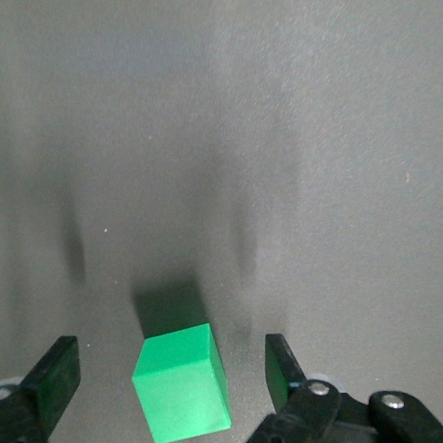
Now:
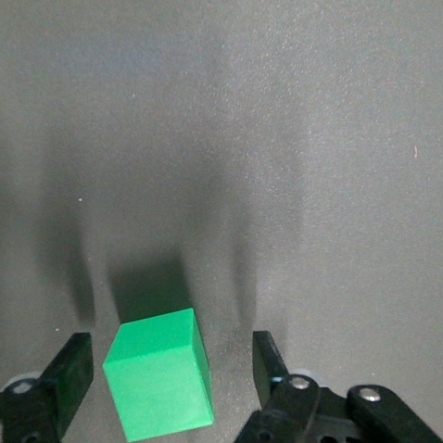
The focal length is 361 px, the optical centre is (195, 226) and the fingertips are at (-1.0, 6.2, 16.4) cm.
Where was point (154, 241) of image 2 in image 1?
[168, 254]
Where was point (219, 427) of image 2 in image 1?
[236, 430]
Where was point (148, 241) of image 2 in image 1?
[163, 255]
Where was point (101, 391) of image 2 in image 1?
[129, 400]
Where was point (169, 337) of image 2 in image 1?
[189, 352]
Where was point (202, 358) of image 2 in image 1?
[219, 369]
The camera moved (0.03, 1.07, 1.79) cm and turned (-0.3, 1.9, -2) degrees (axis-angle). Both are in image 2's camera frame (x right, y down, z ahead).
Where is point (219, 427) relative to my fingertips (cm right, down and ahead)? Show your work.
Same point in image 1: (236, 430)
Lens distortion: small
With the camera's turn undone = (236, 430) rotated by (0.3, -1.9, 2) degrees = (217, 428)
Parallax in x = 217 − 219 = -2 px, too small to triangulate
Depth ≈ 17.5 cm
Right of the camera ≈ 1.2 cm
Down from the camera ≈ 9.9 cm
Offset = (right, down, depth) − fingertips = (1.2, 9.9, 17.5) − (-1.0, 6.2, 16.4) = (2.2, 3.7, 1.1) cm
Between the fingers? no
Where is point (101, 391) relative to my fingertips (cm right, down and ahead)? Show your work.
Same point in image 1: (129, 400)
Lens distortion: small
With the camera's turn undone = (129, 400) rotated by (0.3, -1.9, 2) degrees = (111, 396)
Parallax in x = 111 − 101 = 10 px
Pixels from centre = 111 − 195 = -84 px
Depth = (focal length × move right − pixels from centre × move ahead) / parallax = (361 × 0.03 − (-84) × 1.79) / 10 = (10.83 − (-150.36)) / 10 = 161.19 / 10 = 16.1 cm
Right of the camera = (x − centre x) × depth / focal length = (101 − 195) × 16.1 / 361 = -4.2 cm
Down from the camera = (y − centre y) × depth / focal length = (391 − 226) × 16.1 / 361 = 7.4 cm
Offset = (right, down, depth) − fingertips = (-4.2, 7.4, 16.1) − (-1.0, 6.2, 16.4) = (-3.2, 1.2, -0.3) cm
Between the fingers? maybe
